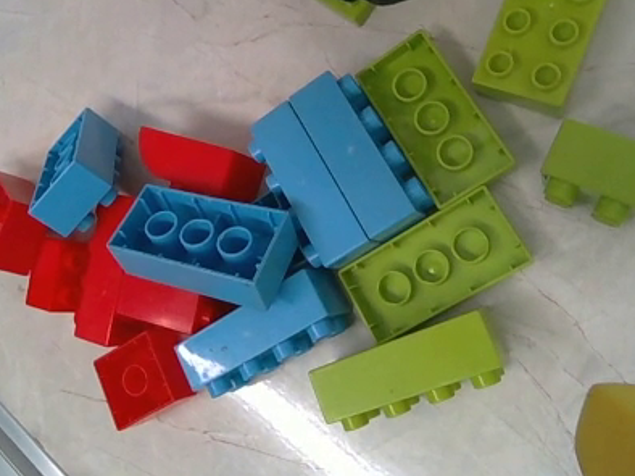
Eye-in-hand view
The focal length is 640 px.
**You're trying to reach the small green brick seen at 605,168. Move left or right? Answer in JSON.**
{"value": "right"}

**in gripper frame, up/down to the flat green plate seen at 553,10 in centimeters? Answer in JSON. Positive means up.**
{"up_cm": 2.9}

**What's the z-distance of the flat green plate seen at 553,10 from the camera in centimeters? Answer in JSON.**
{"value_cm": 22.0}

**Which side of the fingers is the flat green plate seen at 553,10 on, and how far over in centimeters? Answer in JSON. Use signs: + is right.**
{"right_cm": 10.0}

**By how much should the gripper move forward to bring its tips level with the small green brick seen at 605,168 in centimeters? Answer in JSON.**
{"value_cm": 10.9}

